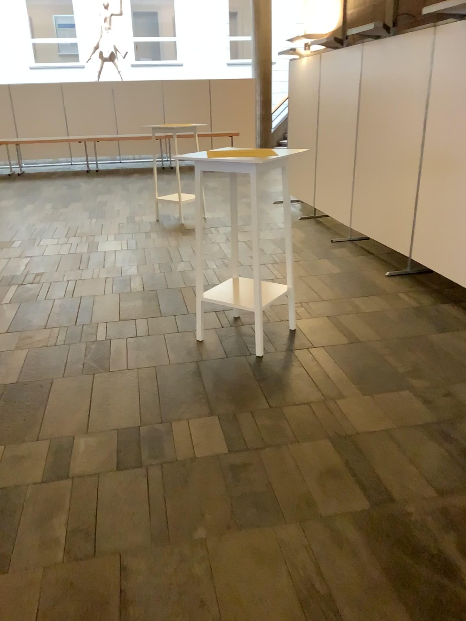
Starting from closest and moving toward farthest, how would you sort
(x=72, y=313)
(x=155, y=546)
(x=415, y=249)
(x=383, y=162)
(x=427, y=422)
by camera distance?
(x=155, y=546), (x=427, y=422), (x=72, y=313), (x=415, y=249), (x=383, y=162)

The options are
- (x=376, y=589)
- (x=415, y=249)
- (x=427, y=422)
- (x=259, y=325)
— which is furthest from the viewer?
(x=415, y=249)

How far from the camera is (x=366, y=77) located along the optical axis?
16.3 ft

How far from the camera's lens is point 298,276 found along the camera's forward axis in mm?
4613

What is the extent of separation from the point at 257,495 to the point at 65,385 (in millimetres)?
1368

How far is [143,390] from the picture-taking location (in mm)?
2848

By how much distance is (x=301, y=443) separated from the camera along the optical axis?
2.38 metres

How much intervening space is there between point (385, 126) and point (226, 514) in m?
3.88

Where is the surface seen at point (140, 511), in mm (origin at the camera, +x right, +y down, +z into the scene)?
(-361, 788, 2004)

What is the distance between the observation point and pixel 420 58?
4059mm

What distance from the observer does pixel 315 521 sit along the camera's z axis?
6.35ft

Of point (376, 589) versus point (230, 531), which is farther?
point (230, 531)

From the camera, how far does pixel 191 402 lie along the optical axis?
273cm

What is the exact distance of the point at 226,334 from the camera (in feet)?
11.4

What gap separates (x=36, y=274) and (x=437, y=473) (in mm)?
3858

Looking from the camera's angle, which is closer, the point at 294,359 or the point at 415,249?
the point at 294,359

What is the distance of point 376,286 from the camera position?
430 centimetres

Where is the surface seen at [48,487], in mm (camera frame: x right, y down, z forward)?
(-770, 743, 2146)

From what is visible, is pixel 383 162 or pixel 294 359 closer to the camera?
pixel 294 359

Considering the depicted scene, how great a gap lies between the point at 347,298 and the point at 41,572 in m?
2.94

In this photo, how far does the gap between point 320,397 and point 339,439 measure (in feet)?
1.17

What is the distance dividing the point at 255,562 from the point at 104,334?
6.98 ft

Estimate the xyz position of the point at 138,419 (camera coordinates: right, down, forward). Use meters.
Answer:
(-0.48, 0.56, 2.59)
